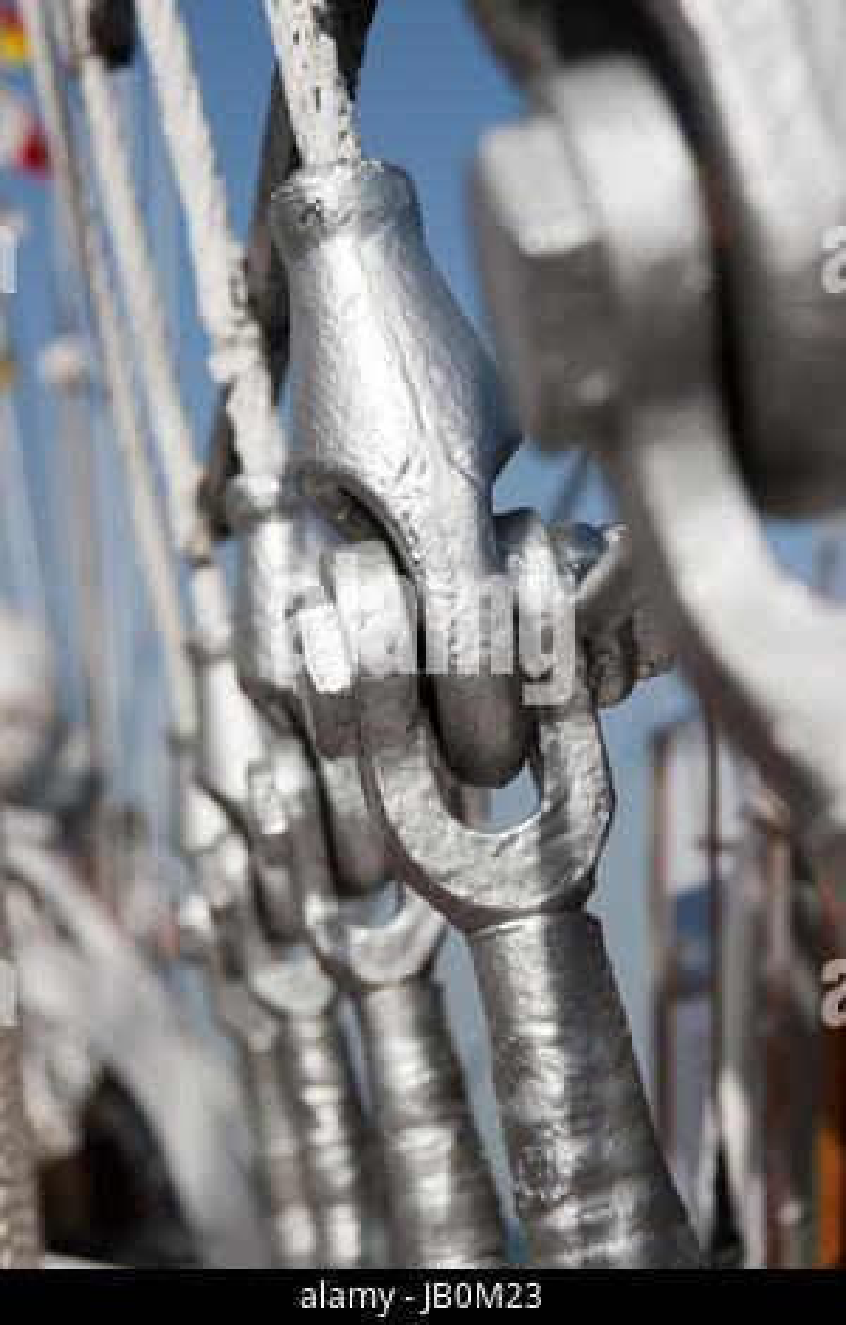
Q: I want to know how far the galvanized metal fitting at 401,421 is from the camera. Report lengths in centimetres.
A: 76.4 cm.
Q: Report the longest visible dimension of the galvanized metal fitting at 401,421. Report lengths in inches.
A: 6.7 in.
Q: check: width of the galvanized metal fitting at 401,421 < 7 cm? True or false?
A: True.
